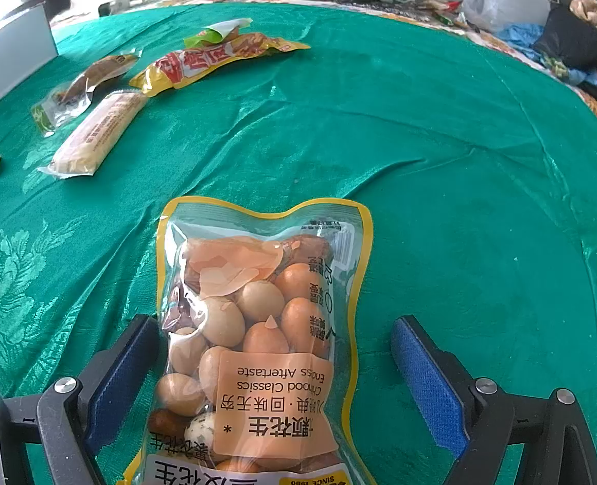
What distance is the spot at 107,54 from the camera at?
29.7 centimeters.
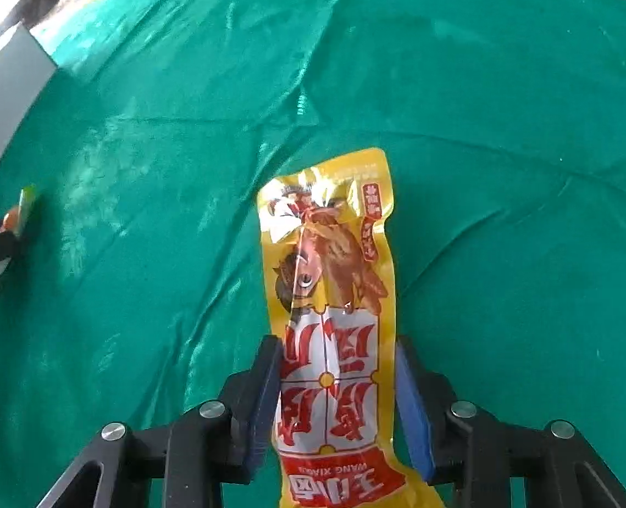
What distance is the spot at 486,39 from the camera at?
18.1 centimeters.
